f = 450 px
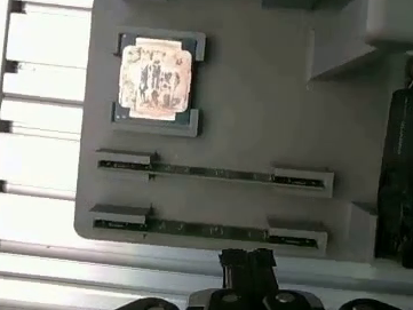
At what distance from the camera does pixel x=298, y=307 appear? 4.3 inches.
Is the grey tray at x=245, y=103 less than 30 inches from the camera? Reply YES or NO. YES.
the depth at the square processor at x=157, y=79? 10.8 inches.
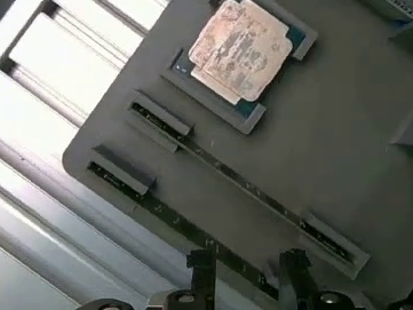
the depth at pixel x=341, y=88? 9.4 inches.
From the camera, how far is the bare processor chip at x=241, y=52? 8.9 inches.
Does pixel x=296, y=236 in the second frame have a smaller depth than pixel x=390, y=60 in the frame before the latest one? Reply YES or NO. YES.
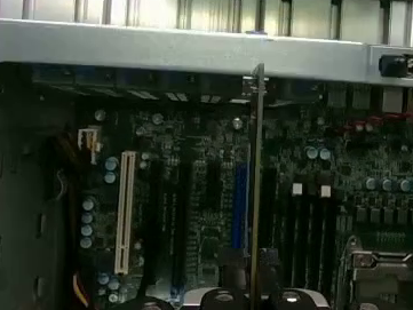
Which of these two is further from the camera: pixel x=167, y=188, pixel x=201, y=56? Pixel x=167, y=188.
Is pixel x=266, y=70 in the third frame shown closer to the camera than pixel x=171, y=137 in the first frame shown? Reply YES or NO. YES.
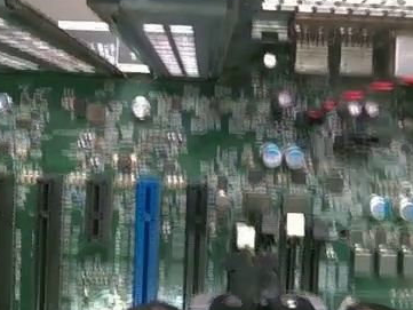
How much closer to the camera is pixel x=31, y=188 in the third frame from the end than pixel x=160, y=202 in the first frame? 1.6 inches.
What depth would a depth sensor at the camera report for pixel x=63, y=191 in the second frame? 10.1 inches.
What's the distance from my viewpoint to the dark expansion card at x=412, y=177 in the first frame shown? 8.8 inches.
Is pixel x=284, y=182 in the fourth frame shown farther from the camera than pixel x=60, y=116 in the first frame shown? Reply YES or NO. NO.
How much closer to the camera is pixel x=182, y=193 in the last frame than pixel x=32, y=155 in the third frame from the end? 2.3 inches.
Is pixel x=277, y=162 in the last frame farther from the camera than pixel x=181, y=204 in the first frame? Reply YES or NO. NO.
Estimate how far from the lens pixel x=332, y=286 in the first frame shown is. 11.9 inches.
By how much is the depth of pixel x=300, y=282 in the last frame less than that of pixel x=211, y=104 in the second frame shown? 1.5 inches.
